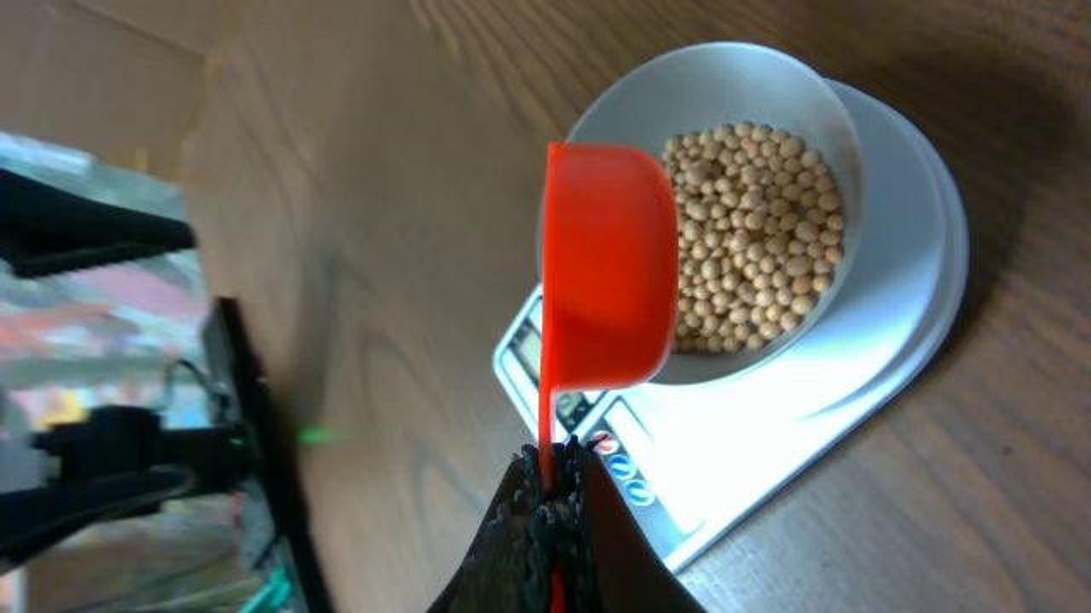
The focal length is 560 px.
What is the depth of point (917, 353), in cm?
19.0
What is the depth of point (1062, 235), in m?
0.19
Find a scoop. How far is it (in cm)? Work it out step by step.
Location: (611, 218)
Edges: (542, 315), (672, 318)
Size in pixels = √((672 - 542)² + (318 - 315)²) = 130 px
Physical size ≈ 2.7 cm
Depth = focal length × physical size / size in pixels = 560 × 2.7 / 130 = 11.6 cm
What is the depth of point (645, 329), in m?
0.11
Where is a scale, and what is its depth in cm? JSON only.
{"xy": [710, 441], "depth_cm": 23.5}
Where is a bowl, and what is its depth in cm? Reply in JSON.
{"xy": [713, 84], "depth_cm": 20.1}
